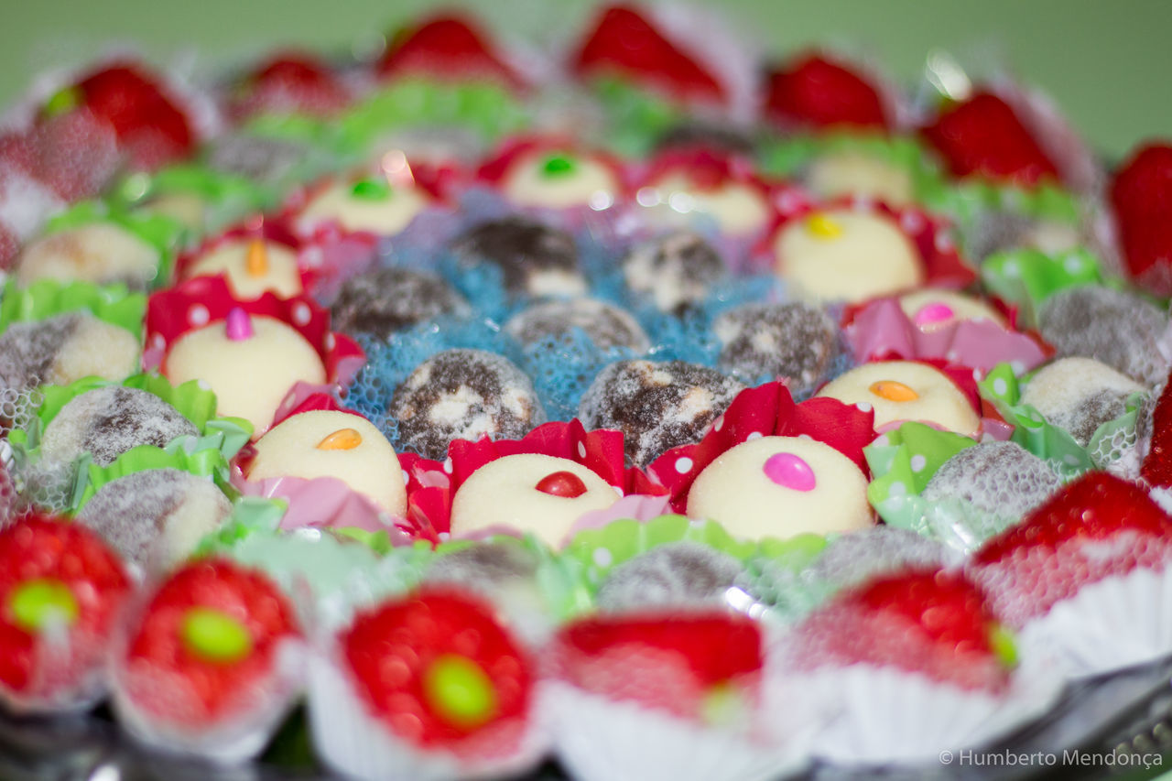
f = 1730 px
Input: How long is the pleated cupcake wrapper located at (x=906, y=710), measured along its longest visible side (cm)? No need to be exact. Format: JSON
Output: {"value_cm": 4}
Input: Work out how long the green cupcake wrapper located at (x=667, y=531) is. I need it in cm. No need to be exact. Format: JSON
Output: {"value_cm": 5}
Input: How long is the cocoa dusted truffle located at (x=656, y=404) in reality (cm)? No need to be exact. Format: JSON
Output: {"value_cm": 3}
